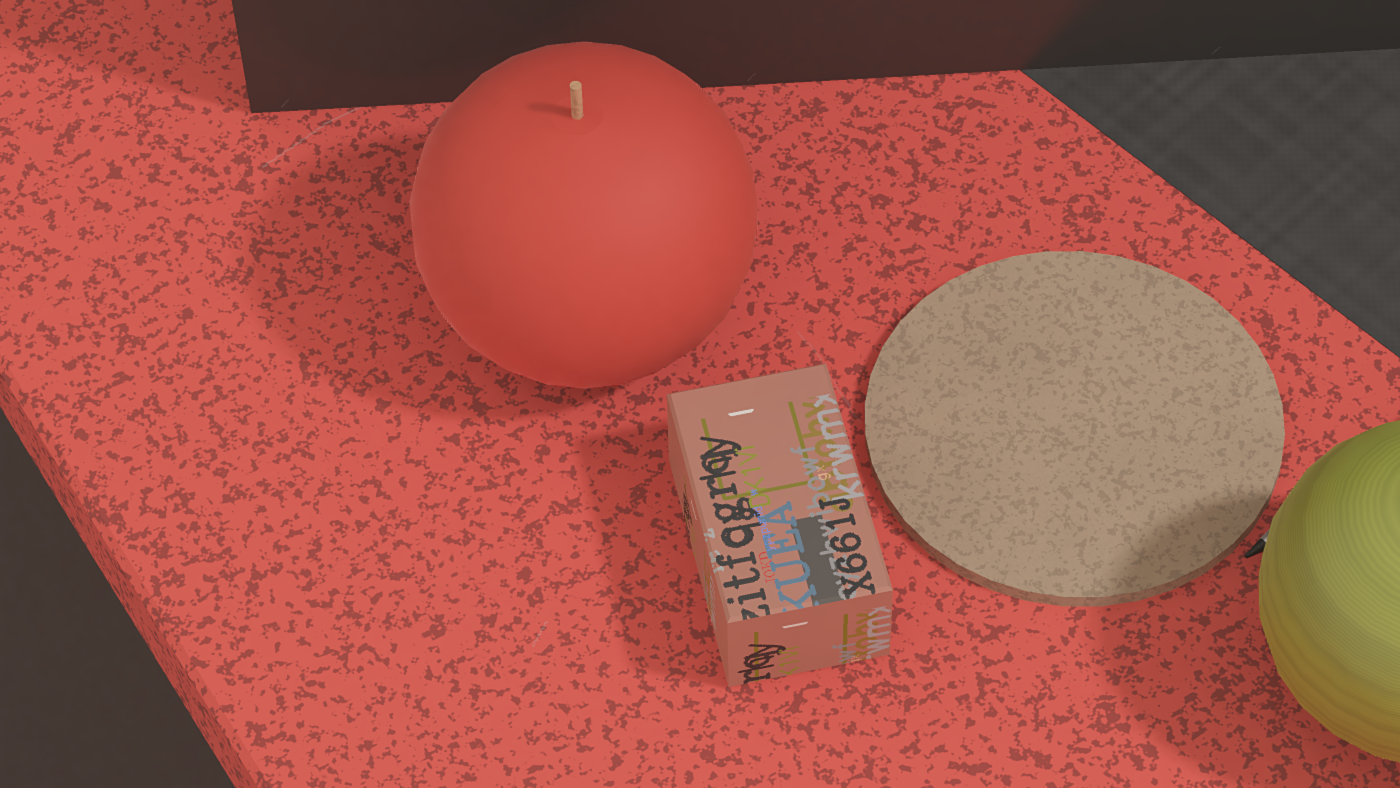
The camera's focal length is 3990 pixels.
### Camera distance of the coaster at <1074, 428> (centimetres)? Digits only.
89.5

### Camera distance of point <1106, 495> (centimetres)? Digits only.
88.5

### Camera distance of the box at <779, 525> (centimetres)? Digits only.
85.3

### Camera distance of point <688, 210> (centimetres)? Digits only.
86.2

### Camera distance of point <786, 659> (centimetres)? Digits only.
85.8

